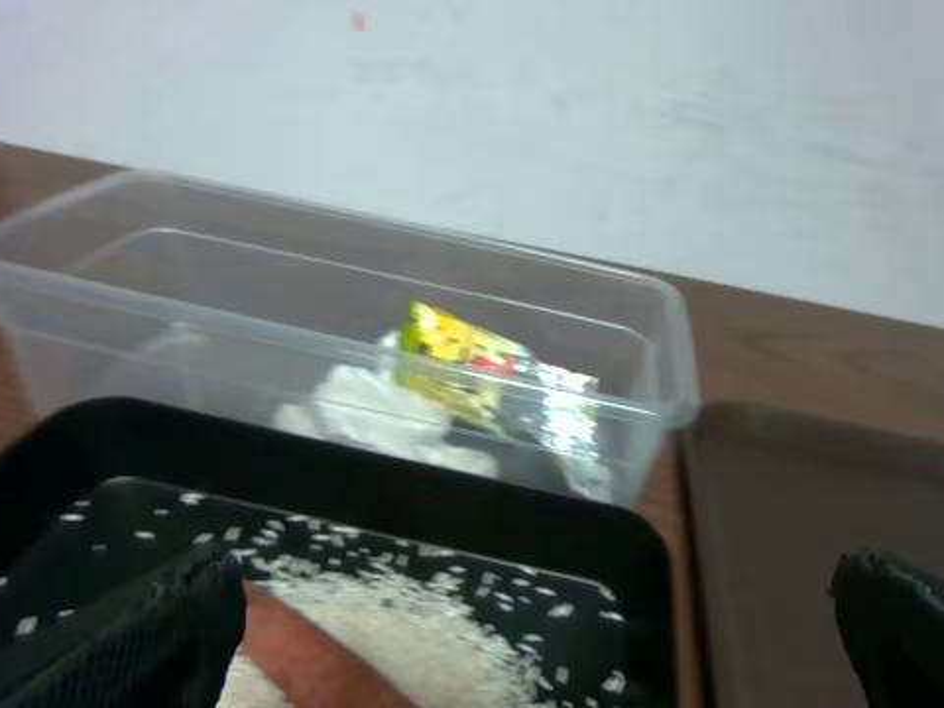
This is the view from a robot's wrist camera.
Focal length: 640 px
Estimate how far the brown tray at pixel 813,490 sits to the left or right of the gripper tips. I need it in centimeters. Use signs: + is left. -16.3
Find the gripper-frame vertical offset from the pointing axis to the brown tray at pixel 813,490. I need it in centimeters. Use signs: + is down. 16.7
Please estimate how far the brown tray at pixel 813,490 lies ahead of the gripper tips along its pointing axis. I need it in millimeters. 234
